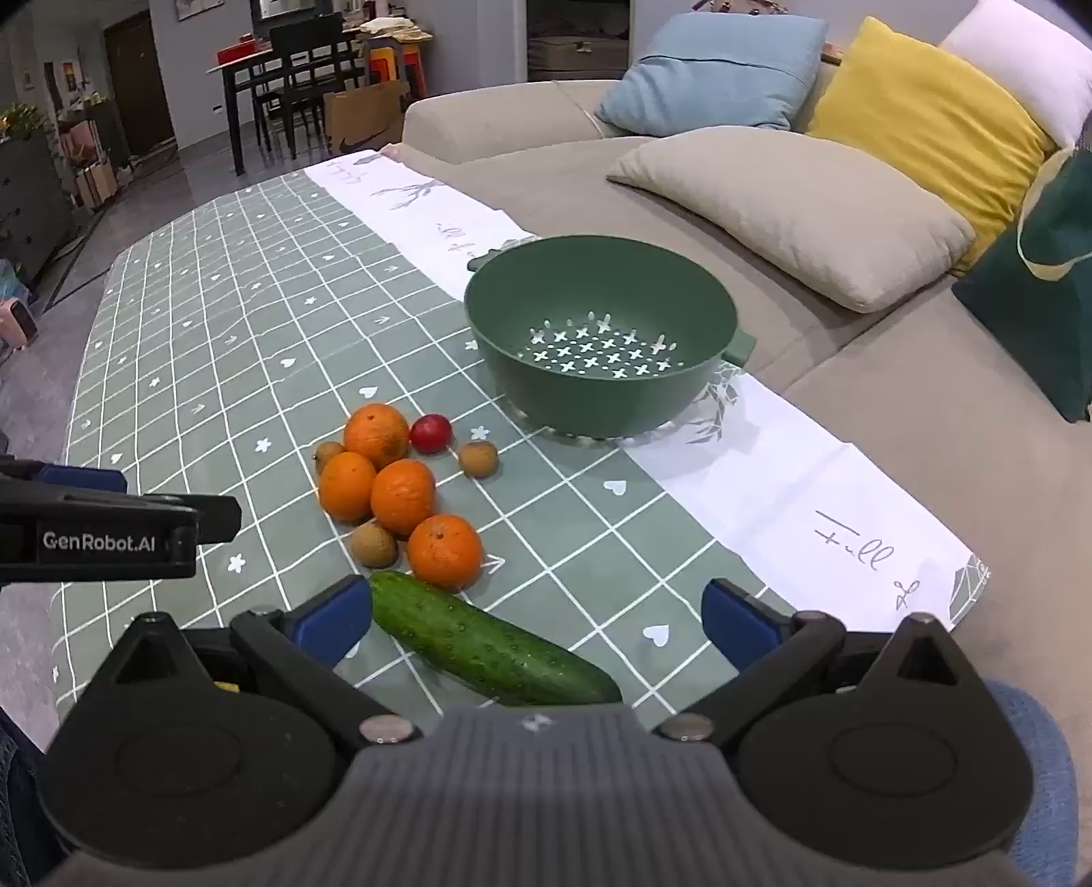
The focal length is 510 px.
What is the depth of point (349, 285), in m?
0.52
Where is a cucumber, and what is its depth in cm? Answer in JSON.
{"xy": [492, 645], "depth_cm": 23.6}
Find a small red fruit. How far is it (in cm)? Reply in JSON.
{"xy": [431, 433], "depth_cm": 34.8}
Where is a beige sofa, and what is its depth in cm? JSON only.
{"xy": [887, 424], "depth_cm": 37.1}
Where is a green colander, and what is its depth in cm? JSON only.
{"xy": [601, 340], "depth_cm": 44.2}
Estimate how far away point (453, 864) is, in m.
0.04
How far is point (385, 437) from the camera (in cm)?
33.0
